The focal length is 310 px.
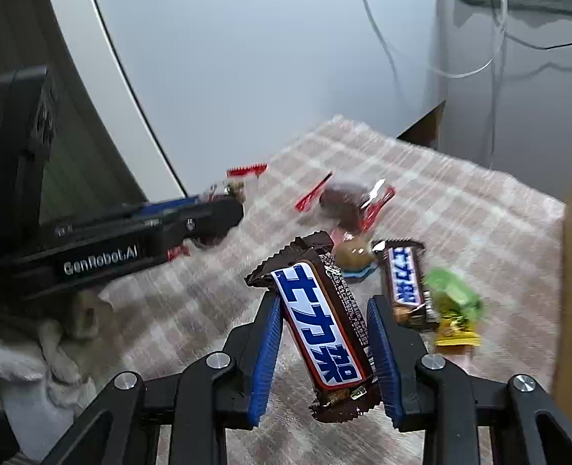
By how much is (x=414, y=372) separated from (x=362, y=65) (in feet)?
1.56

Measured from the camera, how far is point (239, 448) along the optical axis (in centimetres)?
16.2

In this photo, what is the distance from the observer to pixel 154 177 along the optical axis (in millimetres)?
310

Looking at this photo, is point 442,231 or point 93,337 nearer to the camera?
point 93,337

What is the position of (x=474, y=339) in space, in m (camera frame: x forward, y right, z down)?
(0.159, 0.114, 0.068)

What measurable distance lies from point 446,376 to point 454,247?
0.591 ft

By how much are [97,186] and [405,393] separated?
45.1 cm

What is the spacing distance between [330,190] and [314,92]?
0.676ft

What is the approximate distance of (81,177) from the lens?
0.37m

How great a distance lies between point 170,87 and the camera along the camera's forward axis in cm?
28.1

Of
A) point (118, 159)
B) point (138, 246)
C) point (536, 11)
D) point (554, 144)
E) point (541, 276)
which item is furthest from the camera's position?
point (554, 144)

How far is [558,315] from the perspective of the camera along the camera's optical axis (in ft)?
0.49

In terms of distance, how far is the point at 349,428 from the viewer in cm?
15.6

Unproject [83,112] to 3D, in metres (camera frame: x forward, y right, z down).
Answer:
(0.319, -0.267, -0.149)

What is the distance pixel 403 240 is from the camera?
0.746 ft

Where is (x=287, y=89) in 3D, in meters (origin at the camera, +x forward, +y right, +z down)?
(0.372, -0.001, -0.183)

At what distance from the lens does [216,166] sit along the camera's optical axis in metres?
0.36

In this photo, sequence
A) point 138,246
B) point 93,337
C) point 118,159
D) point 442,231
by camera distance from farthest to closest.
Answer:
point 118,159
point 442,231
point 93,337
point 138,246

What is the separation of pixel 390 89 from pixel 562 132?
38.8cm

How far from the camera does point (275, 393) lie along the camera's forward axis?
0.604 feet

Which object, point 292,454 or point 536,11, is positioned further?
point 536,11

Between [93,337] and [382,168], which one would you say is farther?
[382,168]

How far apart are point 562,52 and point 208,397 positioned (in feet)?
2.29
